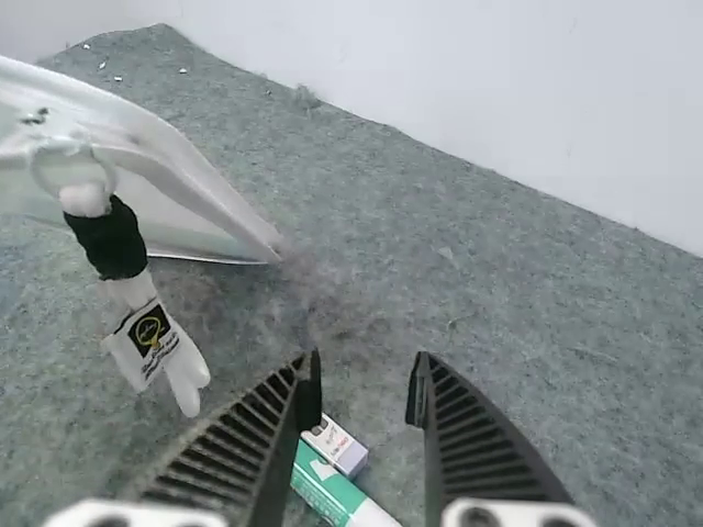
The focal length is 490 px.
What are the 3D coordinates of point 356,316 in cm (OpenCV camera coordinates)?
(-0.4, 4.0, 37.4)

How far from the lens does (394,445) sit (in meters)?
0.307

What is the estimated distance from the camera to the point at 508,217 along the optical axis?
0.470 metres

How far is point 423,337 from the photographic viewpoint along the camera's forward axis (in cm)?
36.6

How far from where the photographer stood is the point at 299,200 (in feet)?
1.524

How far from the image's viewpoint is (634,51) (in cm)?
40.5

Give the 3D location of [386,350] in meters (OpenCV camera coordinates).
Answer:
(0.018, 0.062, 0.355)

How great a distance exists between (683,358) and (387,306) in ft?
0.746

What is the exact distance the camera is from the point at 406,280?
1.323ft

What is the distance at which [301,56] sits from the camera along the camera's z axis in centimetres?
57.9

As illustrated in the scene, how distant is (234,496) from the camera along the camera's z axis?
8.2 cm

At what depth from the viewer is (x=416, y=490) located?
290mm

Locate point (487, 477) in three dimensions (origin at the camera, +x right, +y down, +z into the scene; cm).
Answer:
(2.2, 3.7, 8.7)

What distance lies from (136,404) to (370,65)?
0.408m

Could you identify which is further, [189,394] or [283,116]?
[283,116]

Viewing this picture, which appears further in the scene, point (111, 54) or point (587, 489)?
point (111, 54)

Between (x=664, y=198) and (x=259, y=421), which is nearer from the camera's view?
(x=259, y=421)

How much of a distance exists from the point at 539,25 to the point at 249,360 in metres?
0.366

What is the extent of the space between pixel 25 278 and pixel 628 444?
1.427 feet

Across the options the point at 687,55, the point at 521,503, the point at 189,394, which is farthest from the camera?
the point at 687,55

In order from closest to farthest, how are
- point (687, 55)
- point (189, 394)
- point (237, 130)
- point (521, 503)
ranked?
point (521, 503) → point (189, 394) → point (687, 55) → point (237, 130)

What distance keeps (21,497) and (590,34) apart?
0.513 m

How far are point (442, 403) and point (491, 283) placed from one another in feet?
1.043
